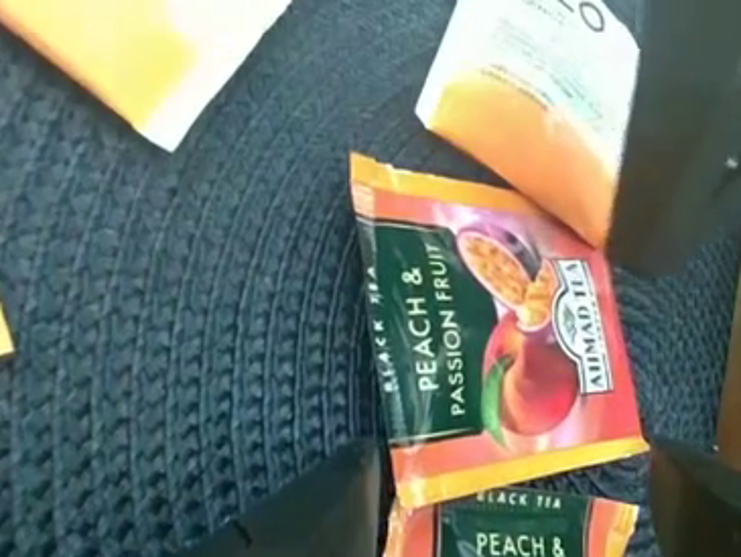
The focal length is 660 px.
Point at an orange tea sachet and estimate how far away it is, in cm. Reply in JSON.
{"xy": [506, 385], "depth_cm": 13.5}
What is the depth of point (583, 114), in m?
0.161
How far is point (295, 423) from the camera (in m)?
0.111
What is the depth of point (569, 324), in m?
0.149
